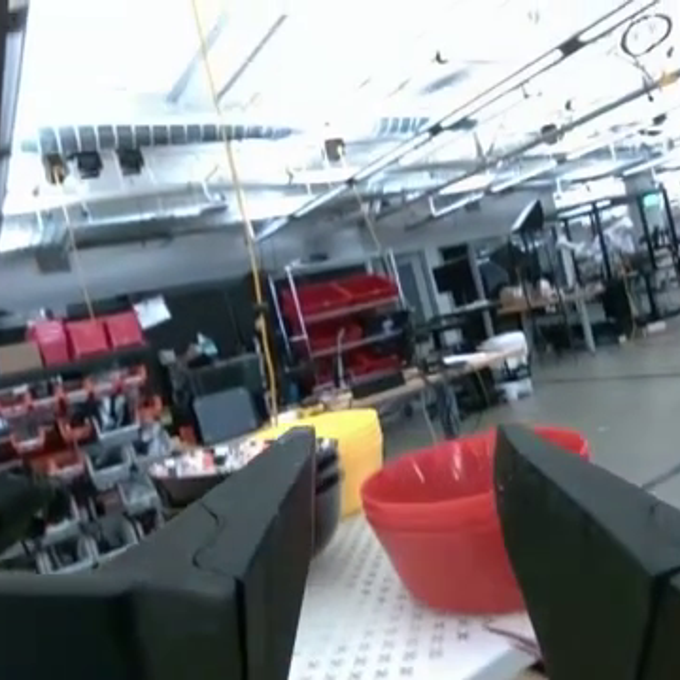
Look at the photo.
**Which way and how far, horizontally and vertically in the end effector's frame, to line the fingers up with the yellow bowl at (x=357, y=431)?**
Right 2 millimetres / down 174 millimetres

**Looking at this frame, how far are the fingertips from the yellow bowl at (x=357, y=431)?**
Around 369 millimetres

